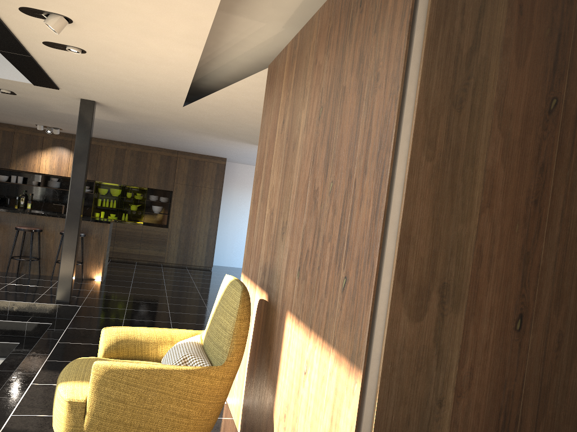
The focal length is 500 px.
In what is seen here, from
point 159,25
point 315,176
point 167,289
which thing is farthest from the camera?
point 167,289

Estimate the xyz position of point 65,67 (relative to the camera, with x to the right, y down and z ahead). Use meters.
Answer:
(-2.20, -1.54, 4.92)

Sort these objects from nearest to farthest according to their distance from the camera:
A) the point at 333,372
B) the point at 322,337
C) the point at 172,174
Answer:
the point at 333,372, the point at 322,337, the point at 172,174

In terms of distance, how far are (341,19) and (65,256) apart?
5445 millimetres

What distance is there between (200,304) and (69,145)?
5.66m

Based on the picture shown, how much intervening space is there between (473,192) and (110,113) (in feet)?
22.2

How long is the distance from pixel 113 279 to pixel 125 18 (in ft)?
20.8

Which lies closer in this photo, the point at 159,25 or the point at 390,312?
the point at 390,312

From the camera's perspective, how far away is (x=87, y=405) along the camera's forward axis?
2507 mm

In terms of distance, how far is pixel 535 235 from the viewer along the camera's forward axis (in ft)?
6.13

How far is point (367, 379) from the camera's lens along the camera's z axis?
1749 millimetres

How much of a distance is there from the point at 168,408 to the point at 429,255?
1.62 m

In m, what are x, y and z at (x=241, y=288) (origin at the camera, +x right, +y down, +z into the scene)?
(-0.27, 0.37, 2.82)

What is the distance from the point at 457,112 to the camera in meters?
1.76

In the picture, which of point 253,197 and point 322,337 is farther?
point 253,197

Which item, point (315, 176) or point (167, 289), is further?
point (167, 289)

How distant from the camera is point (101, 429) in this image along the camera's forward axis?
98.8 inches

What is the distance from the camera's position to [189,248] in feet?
38.8

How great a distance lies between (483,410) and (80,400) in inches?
74.6

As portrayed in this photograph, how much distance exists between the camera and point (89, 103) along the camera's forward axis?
656cm

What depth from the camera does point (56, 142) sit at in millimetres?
10946

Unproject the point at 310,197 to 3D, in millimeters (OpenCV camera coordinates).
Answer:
(109, -127, 2519)

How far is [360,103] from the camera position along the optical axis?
203 centimetres
